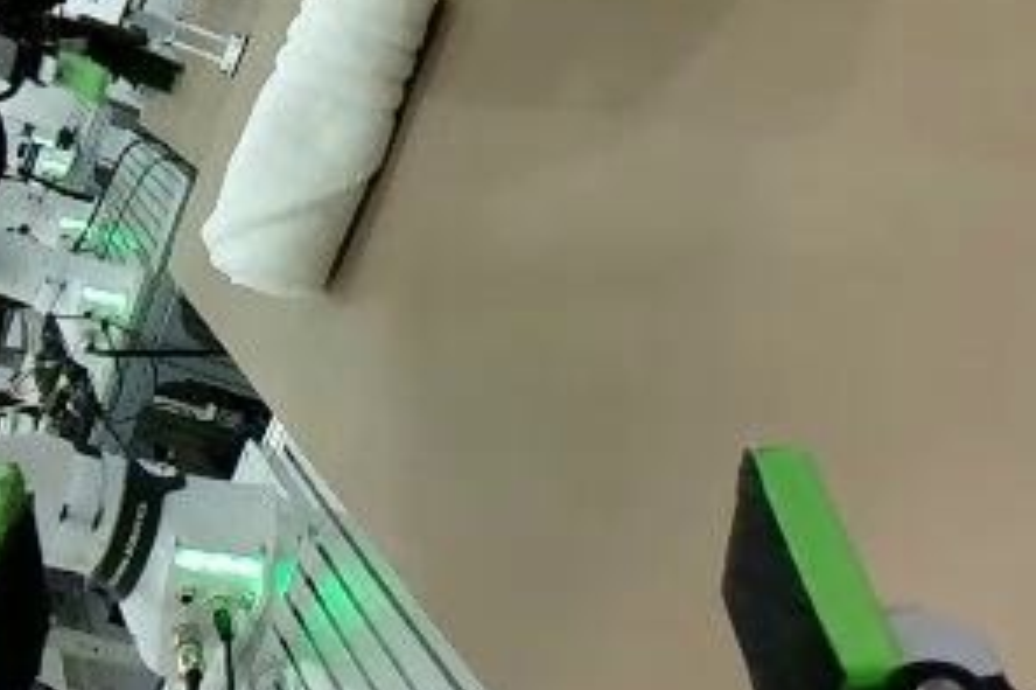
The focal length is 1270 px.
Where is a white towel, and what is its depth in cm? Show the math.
Position in the image: (323, 117)
Opposite edges: (259, 101), (383, 158)
Apparent span = sqrt((383 - 259)**2 + (158 - 101)**2) = 136 px
Real span ~ 8.2 cm
Distance from the camera = focal length * real span / apparent span = 1270 * 8.2 / 136 = 76.6 cm
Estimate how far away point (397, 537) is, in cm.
57.2
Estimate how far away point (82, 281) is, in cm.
238.7
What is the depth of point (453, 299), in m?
0.61
